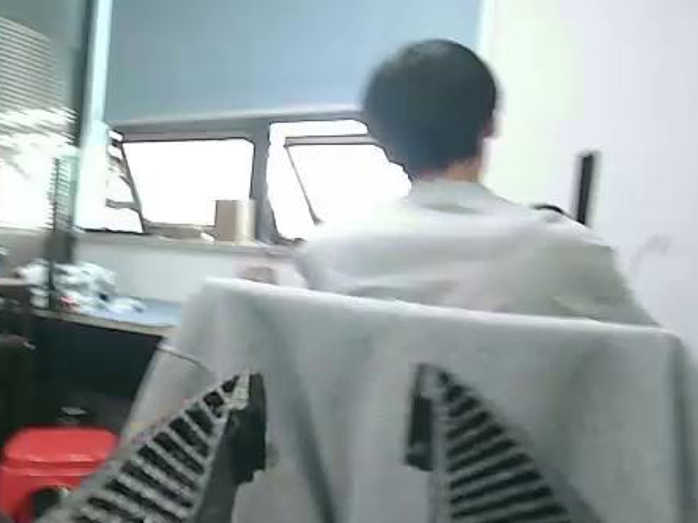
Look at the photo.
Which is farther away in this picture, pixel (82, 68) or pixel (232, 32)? Pixel (82, 68) is further away.
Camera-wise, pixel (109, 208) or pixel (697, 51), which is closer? Pixel (697, 51) is the nearer one.
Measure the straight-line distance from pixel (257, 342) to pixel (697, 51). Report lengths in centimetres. roughly 135 cm
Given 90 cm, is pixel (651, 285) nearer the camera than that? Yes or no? no
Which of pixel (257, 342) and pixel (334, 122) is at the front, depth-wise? Pixel (257, 342) is the nearer one.
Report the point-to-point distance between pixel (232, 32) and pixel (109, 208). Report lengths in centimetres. 76 cm or so.
